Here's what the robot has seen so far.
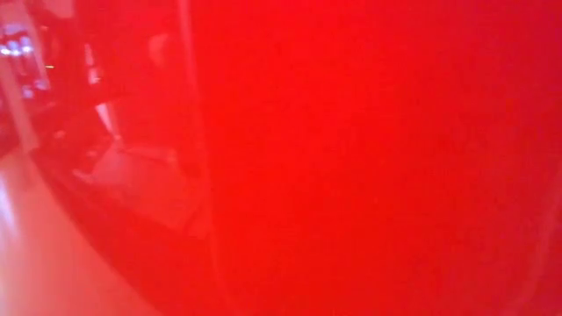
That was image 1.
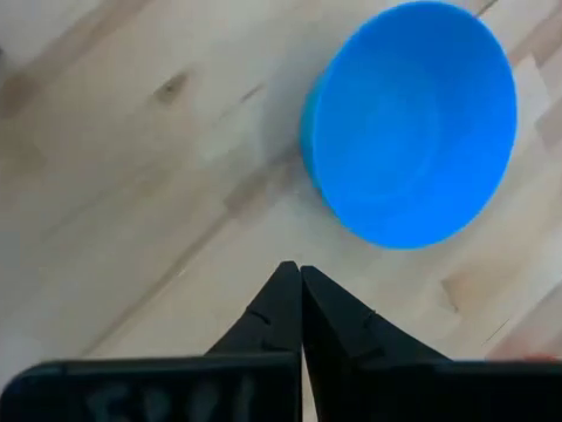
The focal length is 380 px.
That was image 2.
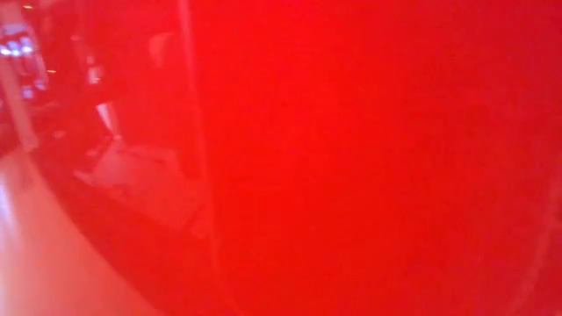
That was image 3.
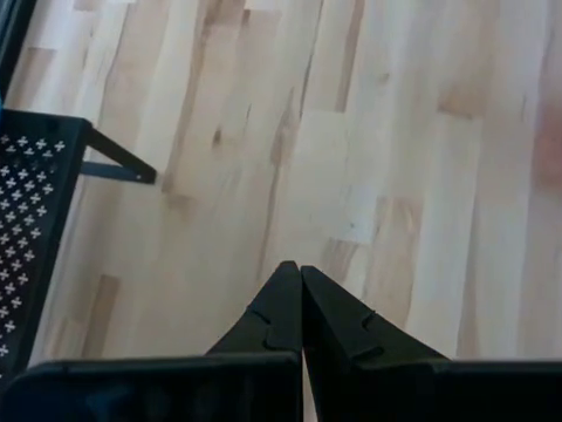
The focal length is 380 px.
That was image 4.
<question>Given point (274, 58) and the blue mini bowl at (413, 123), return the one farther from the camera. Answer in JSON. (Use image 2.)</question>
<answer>{"result": "blue mini bowl at (413, 123)"}</answer>
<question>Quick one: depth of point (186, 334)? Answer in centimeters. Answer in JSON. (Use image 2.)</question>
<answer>{"result_cm": 22.0}</answer>
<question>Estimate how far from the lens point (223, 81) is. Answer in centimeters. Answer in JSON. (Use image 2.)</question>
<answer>{"result_cm": 19.6}</answer>
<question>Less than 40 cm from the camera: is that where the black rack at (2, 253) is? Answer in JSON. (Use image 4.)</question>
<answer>{"result": true}</answer>
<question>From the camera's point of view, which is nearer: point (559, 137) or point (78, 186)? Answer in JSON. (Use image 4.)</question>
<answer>{"result": "point (559, 137)"}</answer>
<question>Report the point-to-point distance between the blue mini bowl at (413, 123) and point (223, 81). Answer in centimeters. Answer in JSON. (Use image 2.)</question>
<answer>{"result_cm": 11.9}</answer>
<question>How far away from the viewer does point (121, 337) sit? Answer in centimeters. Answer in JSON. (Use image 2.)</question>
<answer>{"result_cm": 20.8}</answer>
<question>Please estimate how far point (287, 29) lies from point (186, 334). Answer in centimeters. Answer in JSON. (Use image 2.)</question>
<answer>{"result_cm": 17.9}</answer>
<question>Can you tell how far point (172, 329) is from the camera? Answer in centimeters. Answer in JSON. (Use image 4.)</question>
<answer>{"result_cm": 36.9}</answer>
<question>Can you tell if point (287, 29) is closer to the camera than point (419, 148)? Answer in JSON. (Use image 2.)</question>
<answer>{"result": true}</answer>
